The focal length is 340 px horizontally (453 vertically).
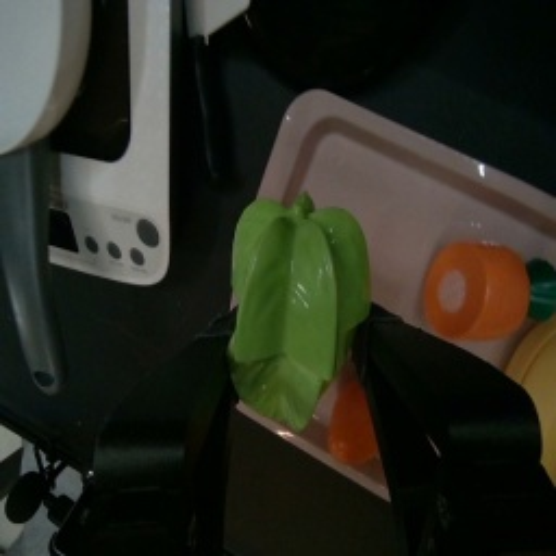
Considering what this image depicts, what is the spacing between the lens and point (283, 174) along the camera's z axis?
167 mm

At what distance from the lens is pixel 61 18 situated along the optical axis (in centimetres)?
12.4

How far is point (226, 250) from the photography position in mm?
191

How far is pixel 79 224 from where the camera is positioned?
0.609 feet

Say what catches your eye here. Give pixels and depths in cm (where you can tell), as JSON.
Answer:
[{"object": "green starfruit", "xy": [302, 300]}, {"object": "pink tray", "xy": [374, 170], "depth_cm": 16.1}]

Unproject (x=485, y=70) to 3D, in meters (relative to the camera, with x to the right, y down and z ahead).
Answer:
(0.086, -0.065, 0.142)

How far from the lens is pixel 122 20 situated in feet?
0.469

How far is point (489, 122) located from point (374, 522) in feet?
0.591

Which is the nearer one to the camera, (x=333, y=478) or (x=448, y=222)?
(x=448, y=222)

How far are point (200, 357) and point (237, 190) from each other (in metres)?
0.096

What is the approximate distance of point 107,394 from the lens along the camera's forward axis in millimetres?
238

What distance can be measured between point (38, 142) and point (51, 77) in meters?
0.028

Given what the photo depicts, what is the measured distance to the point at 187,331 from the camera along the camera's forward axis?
0.210m

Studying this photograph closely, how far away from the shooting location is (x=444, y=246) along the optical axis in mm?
160

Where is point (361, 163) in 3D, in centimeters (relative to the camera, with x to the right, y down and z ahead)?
(3.9, -4.0, 16.2)

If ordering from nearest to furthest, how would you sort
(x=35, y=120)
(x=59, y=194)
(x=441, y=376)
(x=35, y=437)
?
(x=441, y=376), (x=35, y=120), (x=59, y=194), (x=35, y=437)

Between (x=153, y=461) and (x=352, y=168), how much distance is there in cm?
13.1

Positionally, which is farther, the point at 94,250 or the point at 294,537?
the point at 294,537
